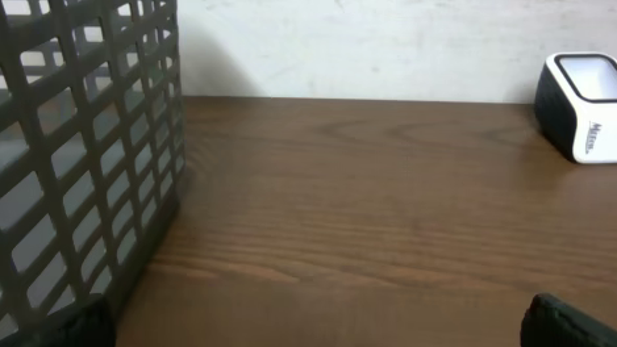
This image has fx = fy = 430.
What's the camera's distance to point (455, 57)? Report lengths in centimetres.

56.0 cm

Measure the straight-line distance from point (446, 126) to point (455, 57). Report lengths in centimetres.

10.1 cm

Which sits further from the lens, point (65, 72) or point (161, 121)?

point (161, 121)

I'd like to know the distance between point (471, 38) and point (65, 72). Report lengths in centimetres.

49.4 cm

what is distance of point (518, 78) to the camera
Report lengths in centimetres.

56.9 cm

